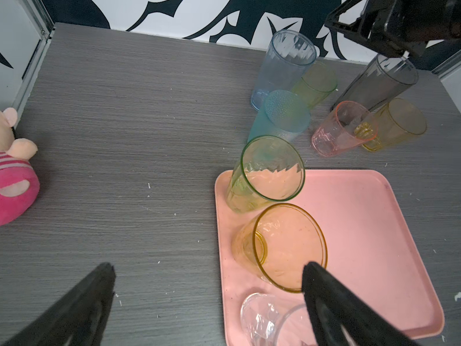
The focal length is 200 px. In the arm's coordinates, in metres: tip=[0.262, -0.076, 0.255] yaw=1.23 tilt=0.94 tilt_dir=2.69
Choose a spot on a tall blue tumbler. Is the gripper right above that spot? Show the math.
Tall blue tumbler: at (286, 68)
Going straight down, the gripper lands at: (182, 270)
Gap right in the picture ~ 0.161 m
Gap up in the picture ~ 0.292 m
Picture right, in the arm's axes = (cos(yaw), sin(yaw)) = (cos(1.23), sin(1.23)) = (0.334, 0.942)
Picture up, in the arm's axes = (-sin(yaw), cos(yaw)) = (-0.942, 0.334)
Move = gap right * picture right + gap up * picture up = 0.161 * (0.334, 0.942) + 0.292 * (-0.942, 0.334) = (-0.221, 0.249) m
New position = tip + move = (0.262, -0.076) + (-0.221, 0.249) = (0.041, 0.173) m
Length of the move = sqrt((-0.221)**2 + 0.249**2) = 0.333 m
Lined up (within 0.02 m)? 0.333 >= 0.02, so no
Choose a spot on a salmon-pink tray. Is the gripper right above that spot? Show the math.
Salmon-pink tray: at (349, 200)
Going straight down, the gripper lands at: (182, 270)
Gap right in the picture ~ 0.333 m
Gap up in the picture ~ 0.115 m
Picture right, in the arm's axes = (cos(yaw), sin(yaw)) = (cos(1.23), sin(1.23)) = (0.334, 0.942)
Picture up, in the arm's axes = (-sin(yaw), cos(yaw)) = (-0.942, 0.334)
Move = gap right * picture right + gap up * picture up = 0.333 * (0.334, 0.942) + 0.115 * (-0.942, 0.334) = (0.003, 0.352) m
New position = tip + move = (0.262, -0.076) + (0.003, 0.352) = (0.265, 0.276) m
Length of the move = sqrt(0.003**2 + 0.352**2) = 0.352 m
Lined up (within 0.02 m)? 0.352 >= 0.02, so no
